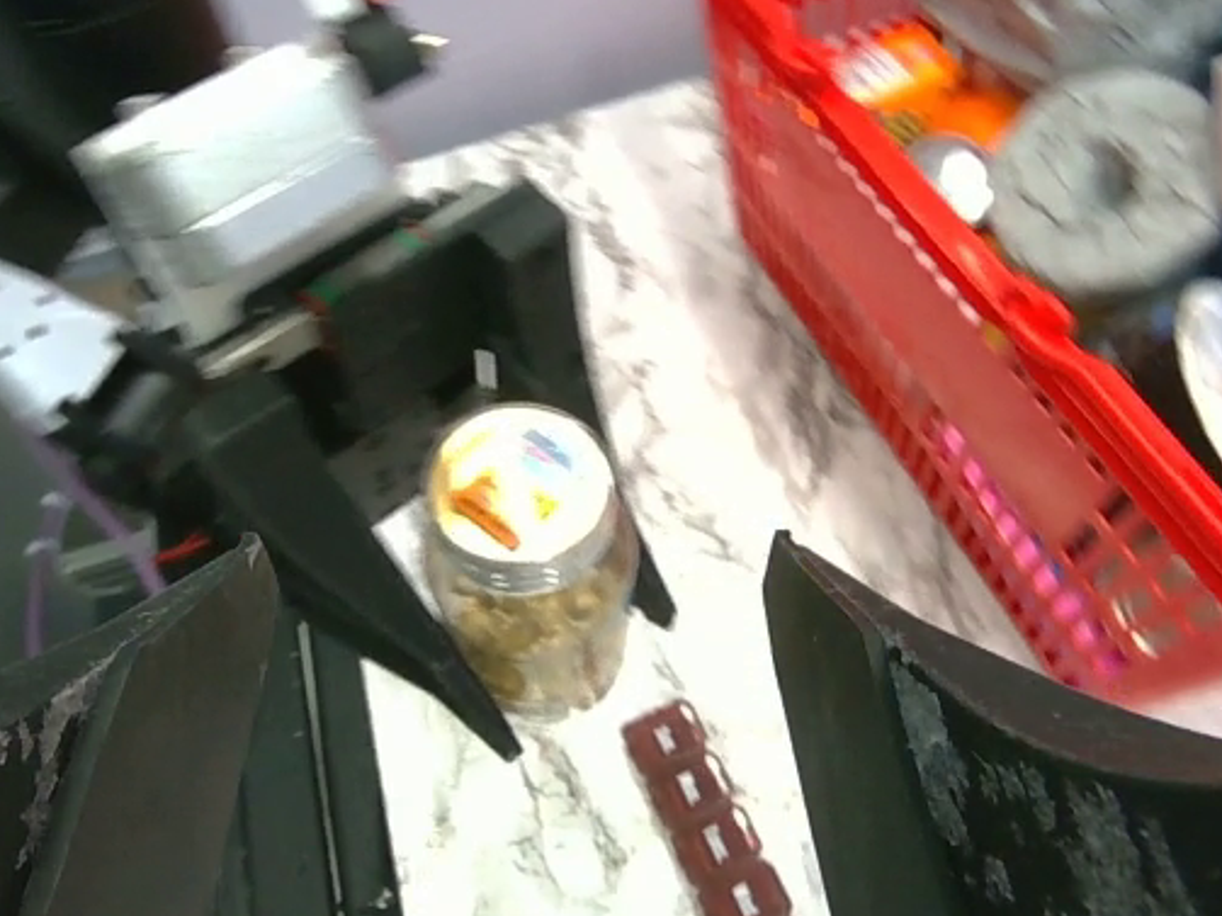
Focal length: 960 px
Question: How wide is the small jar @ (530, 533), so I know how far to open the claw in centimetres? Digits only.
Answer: 4.7

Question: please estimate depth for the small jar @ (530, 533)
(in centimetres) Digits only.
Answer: 19.5

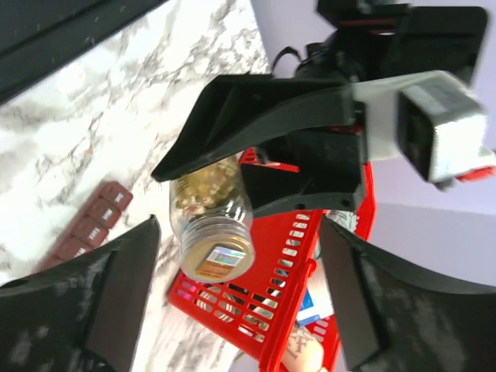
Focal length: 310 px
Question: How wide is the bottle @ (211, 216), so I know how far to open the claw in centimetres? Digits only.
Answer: 4.6

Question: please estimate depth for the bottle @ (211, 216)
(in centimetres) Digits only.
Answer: 16.2

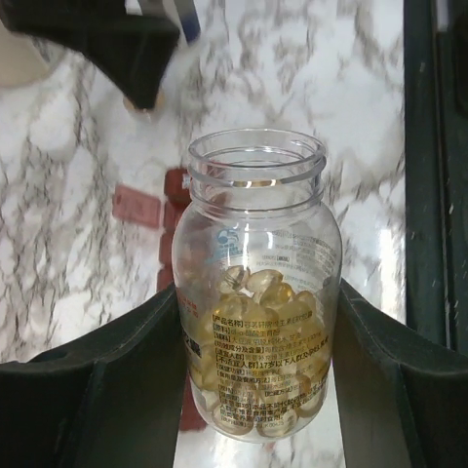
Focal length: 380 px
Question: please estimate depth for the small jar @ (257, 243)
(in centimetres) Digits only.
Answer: 9.9

